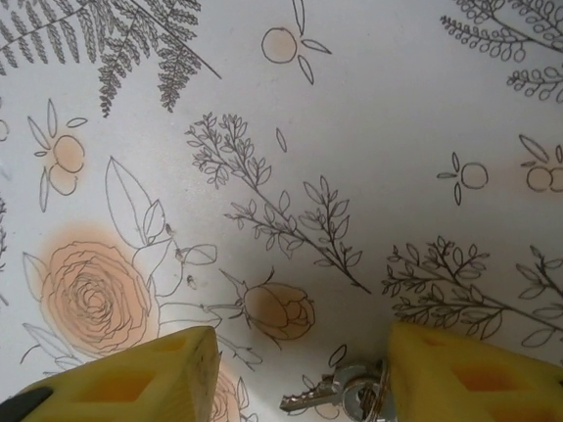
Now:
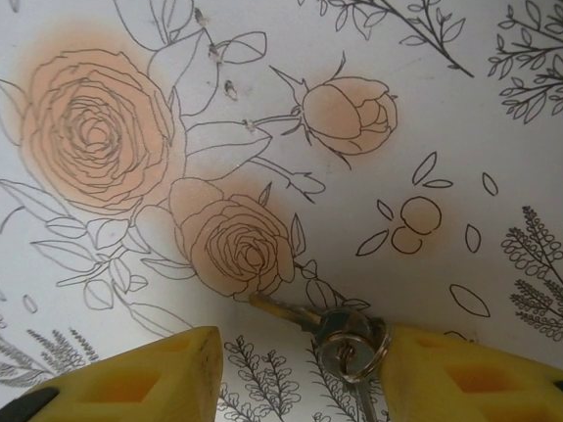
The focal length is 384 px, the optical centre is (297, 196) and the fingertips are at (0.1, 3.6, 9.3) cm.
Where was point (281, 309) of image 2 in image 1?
out of view
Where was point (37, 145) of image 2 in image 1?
[52, 303]
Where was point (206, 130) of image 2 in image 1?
[173, 308]
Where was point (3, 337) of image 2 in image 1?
out of view
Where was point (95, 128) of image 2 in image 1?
[94, 296]
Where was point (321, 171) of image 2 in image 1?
[259, 348]
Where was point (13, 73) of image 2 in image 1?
[39, 252]
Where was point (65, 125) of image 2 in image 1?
[72, 291]
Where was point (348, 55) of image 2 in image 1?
[276, 268]
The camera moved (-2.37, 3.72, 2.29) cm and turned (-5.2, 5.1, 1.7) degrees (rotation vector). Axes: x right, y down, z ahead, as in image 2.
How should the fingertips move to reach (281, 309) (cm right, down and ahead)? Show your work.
Match in image 1: out of view, so can't triangulate
Depth by eye ≈ 9.2 cm
Right of the camera = (x − centre x) × depth / focal length = (281 − 297) × 9.2 / 384 = -0.4 cm
Down from the camera = (y − centre y) × depth / focal length = (309 − 196) × 9.2 / 384 = 2.7 cm
From the fingertips = (right, down, depth) − fingertips = (-0.4, 2.7, 9.2) − (0.1, 3.6, 9.3) = (-0.5, -0.9, -0.1) cm
Would the fingertips close on that exact spot? yes
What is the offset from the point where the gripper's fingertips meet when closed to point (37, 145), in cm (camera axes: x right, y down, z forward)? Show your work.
Match in image 1: (52, 303)
Lens distortion: small
Corrected for the turn = (52, 303) rotated by (5.2, -5.1, -1.7) degrees = (10, 280)
Disparity in y = 280 − 145 = 135 px
Pixels from centre = 280 − 196 = 84 px
Depth = (focal length × move down − pixels from centre × move ahead) / disparity = (384 × 3.72 − 84 × 2.29) / 135 = (1428.48 − 192.36) / 135 = 1236.12 / 135 = 9.2 cm
Right of the camera = (x − centre x) × depth / focal length = (37 − 297) × 9.2 / 384 = -6.2 cm
Down from the camera = (y − centre y) × depth / focal length = (145 − 196) × 9.2 / 384 = -1.2 cm
From the fingertips = (right, down, depth) − fingertips = (-6.2, -1.2, 9.2) − (0.1, 3.6, 9.3) = (-6.3, -4.8, -0.1) cm
Would the fingertips close on that exact spot? no
